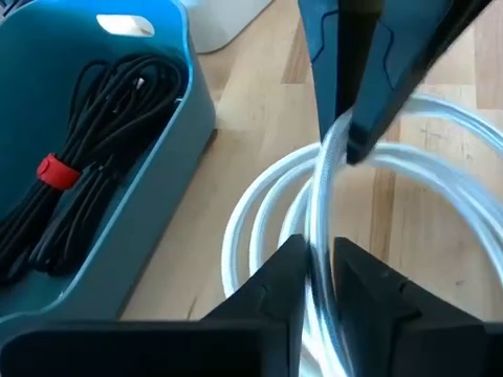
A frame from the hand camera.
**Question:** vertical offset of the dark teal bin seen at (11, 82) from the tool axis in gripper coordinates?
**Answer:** 0.048 m up.

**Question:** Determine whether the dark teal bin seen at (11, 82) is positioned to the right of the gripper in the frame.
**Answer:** Nope.

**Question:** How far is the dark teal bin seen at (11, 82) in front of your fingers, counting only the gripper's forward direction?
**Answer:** 0.137 m.

